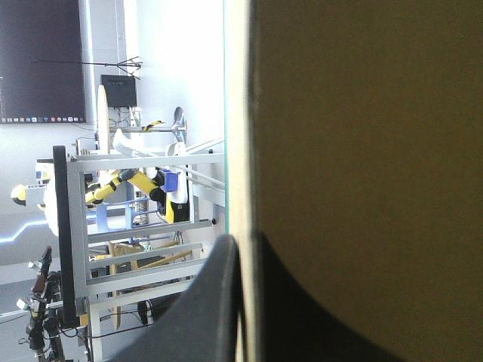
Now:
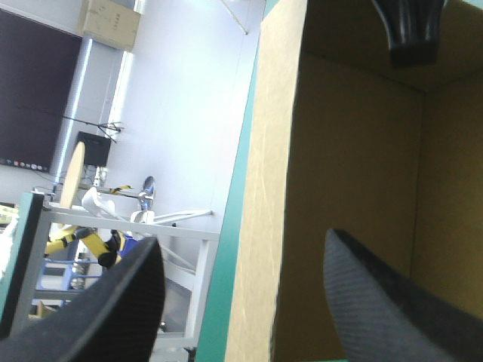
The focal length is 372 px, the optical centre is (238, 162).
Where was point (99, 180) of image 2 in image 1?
[135, 120]
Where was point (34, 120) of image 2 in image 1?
[55, 73]
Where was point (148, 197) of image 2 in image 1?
[180, 128]
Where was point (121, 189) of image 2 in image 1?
[153, 126]
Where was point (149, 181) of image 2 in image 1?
[178, 112]
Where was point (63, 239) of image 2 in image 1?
[111, 183]
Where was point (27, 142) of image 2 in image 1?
[56, 96]
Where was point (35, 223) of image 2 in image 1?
[65, 176]
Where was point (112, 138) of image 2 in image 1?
[135, 75]
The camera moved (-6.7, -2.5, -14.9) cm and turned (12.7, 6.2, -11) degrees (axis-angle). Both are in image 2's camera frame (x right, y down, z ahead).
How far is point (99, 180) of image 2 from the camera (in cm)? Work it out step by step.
In image 1: (135, 120)
Lens distortion: small
Corrected for the turn = (135, 120) rotated by (-12.7, -6.2, 11) degrees = (93, 179)
Shift in x = 93 - 99 = -6 px, too small to triangulate
Depth: about 577.4 cm
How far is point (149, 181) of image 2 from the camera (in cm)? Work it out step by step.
In image 1: (178, 112)
Lens distortion: small
Corrected for the turn = (178, 112) rotated by (-12.7, -6.2, 11) degrees = (140, 180)
Shift in x = 140 - 149 = -9 px, too small to triangulate
Depth: about 421.0 cm
